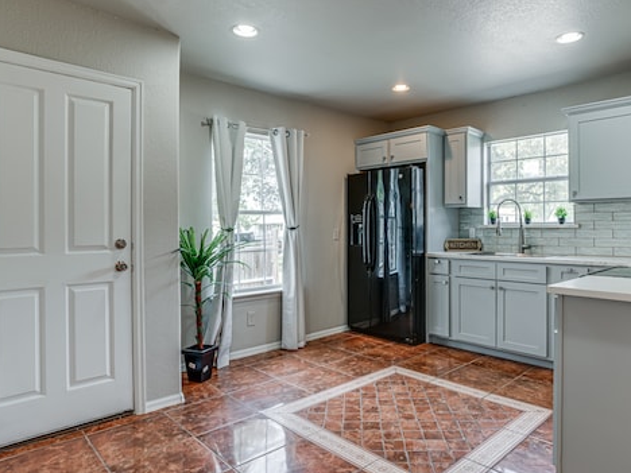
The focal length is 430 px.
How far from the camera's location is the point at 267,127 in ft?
13.7

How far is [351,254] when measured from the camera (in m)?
4.80

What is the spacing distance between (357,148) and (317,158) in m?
0.60

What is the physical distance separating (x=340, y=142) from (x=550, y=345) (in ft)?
9.54

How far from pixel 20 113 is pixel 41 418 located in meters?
1.67

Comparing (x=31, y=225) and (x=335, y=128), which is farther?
(x=335, y=128)

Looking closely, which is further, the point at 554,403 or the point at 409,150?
the point at 409,150

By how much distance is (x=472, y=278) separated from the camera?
12.9 feet

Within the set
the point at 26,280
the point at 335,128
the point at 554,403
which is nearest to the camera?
the point at 554,403

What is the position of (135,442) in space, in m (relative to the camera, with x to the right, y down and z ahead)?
(-0.97, 1.12, 2.49)

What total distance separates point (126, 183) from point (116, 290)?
0.66 metres

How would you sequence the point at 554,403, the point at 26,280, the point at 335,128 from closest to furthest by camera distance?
the point at 554,403, the point at 26,280, the point at 335,128

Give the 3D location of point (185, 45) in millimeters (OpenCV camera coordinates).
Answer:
(-910, -1356, 3105)

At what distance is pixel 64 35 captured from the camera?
2566mm

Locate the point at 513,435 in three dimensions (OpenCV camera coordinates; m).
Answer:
(1.11, 1.11, 2.37)

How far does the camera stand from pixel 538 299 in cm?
346

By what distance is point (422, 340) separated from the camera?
169 inches

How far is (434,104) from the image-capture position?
4527 millimetres

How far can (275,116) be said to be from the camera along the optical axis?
14.0 ft

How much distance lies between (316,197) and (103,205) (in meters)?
2.28

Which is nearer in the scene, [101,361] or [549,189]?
[101,361]

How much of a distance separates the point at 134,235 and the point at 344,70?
2060mm

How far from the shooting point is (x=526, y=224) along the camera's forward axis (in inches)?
161
